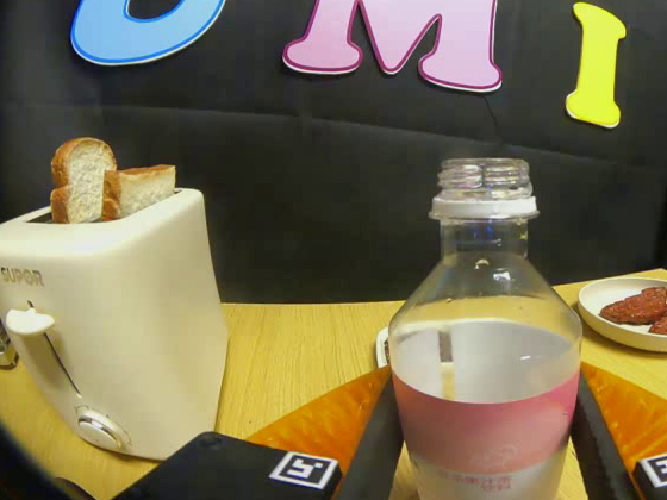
From where the picture was taken, the surface at (443, 433) is about 0.105 metres away.
Of the surface at (222, 200) and the bottle at (484, 360), the one nearer the lens is the bottle at (484, 360).
The surface at (299, 33) has a depth from the camera of 0.436 metres.
